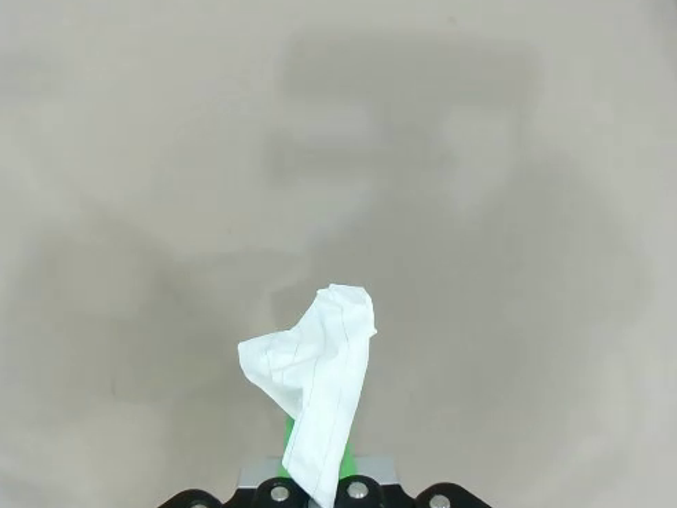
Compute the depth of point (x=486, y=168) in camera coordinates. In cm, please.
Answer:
15.4
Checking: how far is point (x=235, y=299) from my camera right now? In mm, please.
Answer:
168
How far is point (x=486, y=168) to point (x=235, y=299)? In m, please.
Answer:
0.093
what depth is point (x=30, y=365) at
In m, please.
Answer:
0.179
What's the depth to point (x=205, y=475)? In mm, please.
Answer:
184
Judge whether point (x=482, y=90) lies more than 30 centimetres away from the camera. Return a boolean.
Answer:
False
